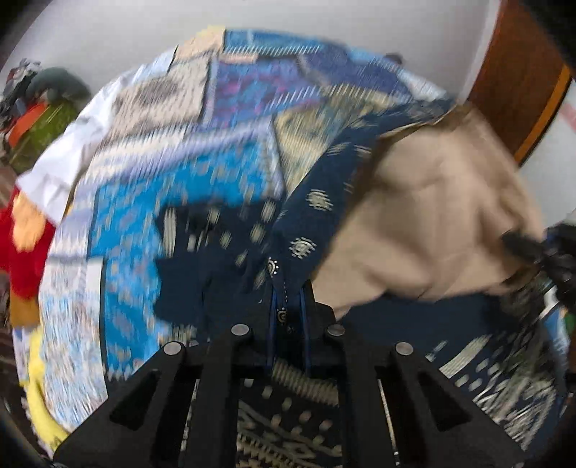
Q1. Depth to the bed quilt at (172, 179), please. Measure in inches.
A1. 9.5 in

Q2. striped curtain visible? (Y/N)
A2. N

